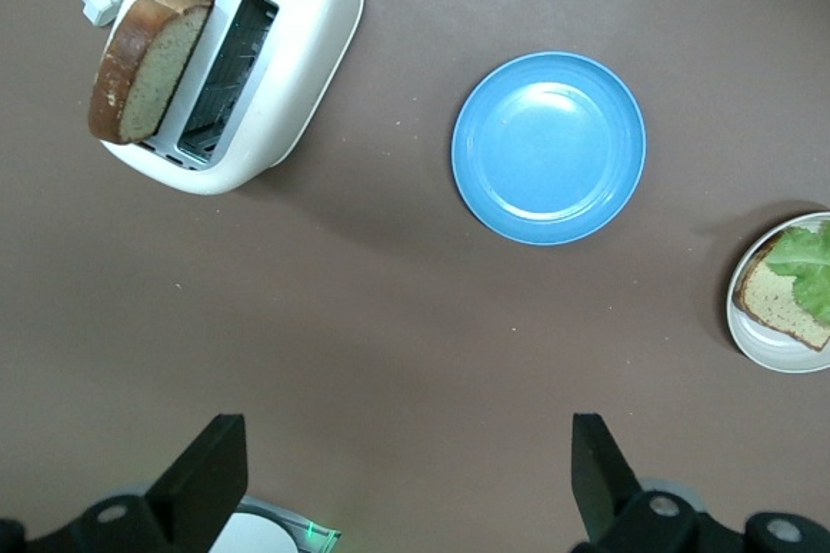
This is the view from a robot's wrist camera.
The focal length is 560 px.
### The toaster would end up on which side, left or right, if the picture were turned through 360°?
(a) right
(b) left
b

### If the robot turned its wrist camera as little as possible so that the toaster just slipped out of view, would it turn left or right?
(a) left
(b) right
b

